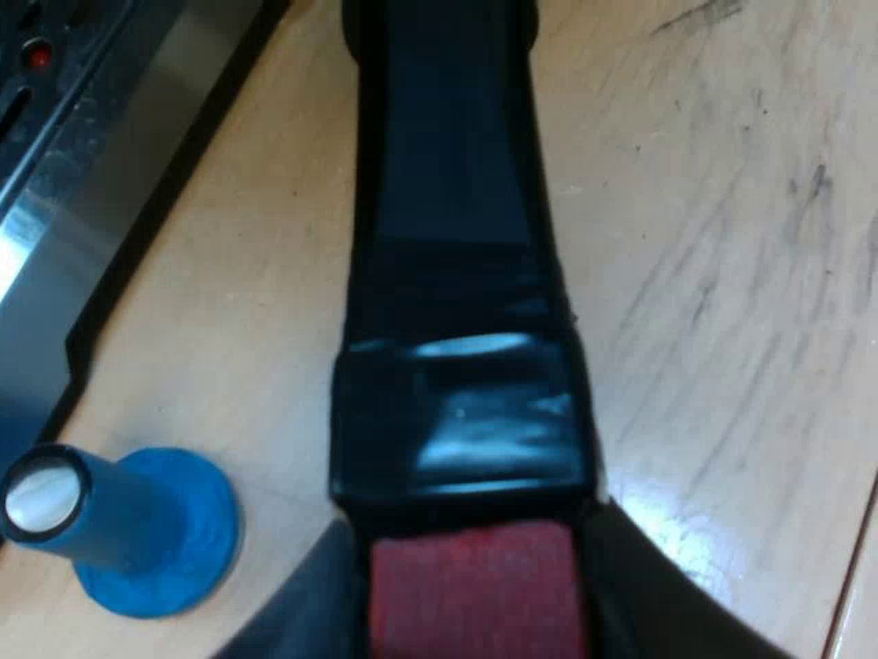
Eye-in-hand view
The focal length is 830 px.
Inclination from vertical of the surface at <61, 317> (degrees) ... 9
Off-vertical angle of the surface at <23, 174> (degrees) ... 80
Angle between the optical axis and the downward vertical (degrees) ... 23
